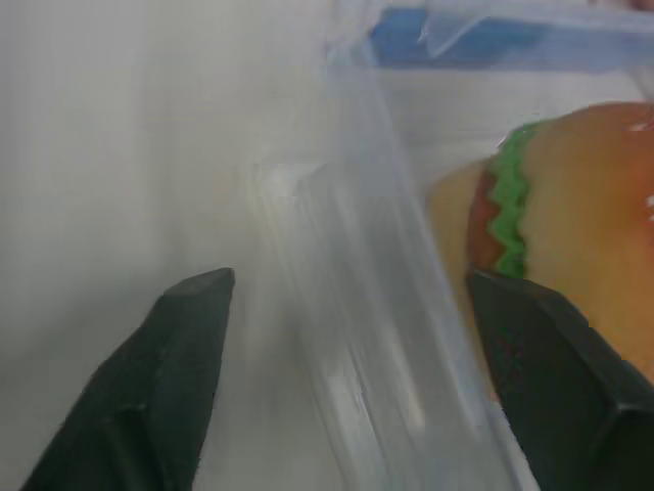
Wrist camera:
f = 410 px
What depth does the camera see the spot at (x=247, y=411) at? Say it as you would aloud.
=> Four inches.
Estimate how far from the lens the spot at (x=204, y=205) is. Say it as you would aloud.
=> Five inches.
Give me the range from the camera to the spot at (x=164, y=314). Say it as you would aloud.
=> Three inches.
How far is the spot at (x=266, y=32) from me, looking through this camera? Say it as you would aloud.
=> Five inches.
